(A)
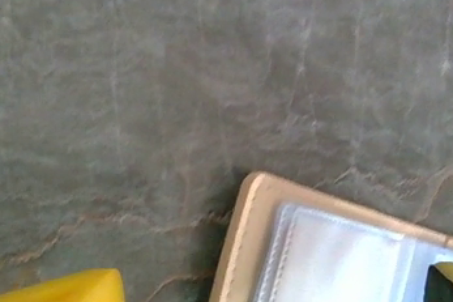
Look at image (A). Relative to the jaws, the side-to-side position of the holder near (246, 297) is 0.6 cm to the left.
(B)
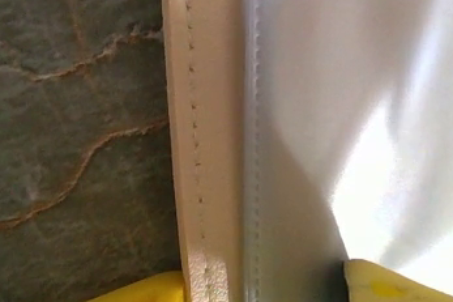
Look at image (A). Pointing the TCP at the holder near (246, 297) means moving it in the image down.
